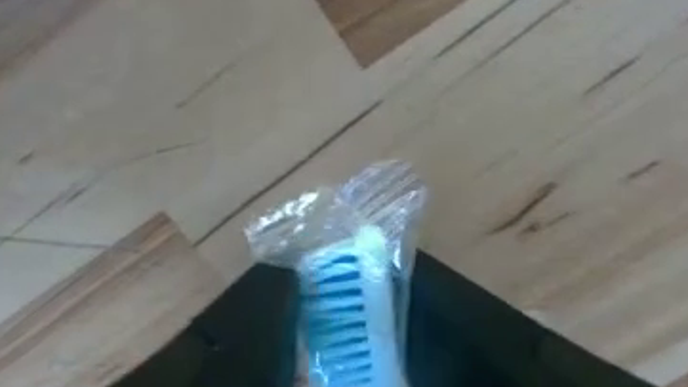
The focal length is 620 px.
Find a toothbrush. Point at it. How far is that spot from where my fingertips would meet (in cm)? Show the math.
Where the fingertips would meet: at (339, 281), depth ≈ 11.0 cm
Toothbrush: at (344, 269), depth ≈ 9.1 cm
Forward = object depth − fingertip depth = 9.1 − 11.0 = -1.9 cm
Right of the fingertips ≈ -0.1 cm
Down from the fingertips ≈ -0.5 cm
Total distance = √(forward² + right² + down²) = √((-1.9)² + (-0.1)² + (-0.5)²) = 2.0 cm
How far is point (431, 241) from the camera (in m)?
0.096
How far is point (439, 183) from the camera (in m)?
0.092
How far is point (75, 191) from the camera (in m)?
0.091
